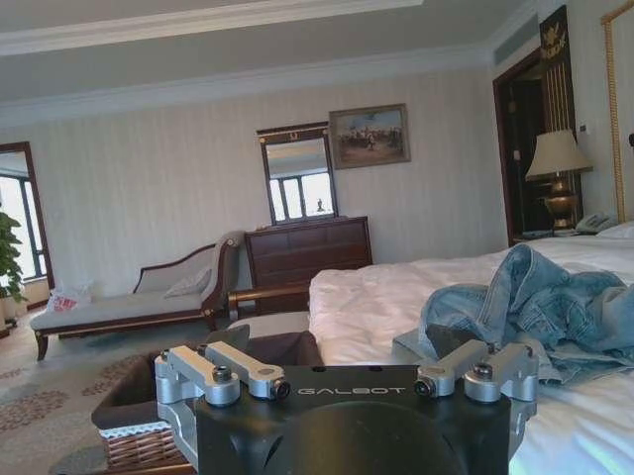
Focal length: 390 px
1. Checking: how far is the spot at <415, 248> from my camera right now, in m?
Estimated at 4.214 m.
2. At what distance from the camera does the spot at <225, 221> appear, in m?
Estimated at 4.098 m.
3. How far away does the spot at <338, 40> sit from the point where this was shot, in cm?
Roughly 353.9 cm from the viewpoint.
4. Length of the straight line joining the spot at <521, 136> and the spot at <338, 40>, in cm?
Looks like 209.5 cm.
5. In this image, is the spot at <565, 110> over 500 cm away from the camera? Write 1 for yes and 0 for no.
0
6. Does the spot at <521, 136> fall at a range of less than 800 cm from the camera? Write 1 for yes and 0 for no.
1
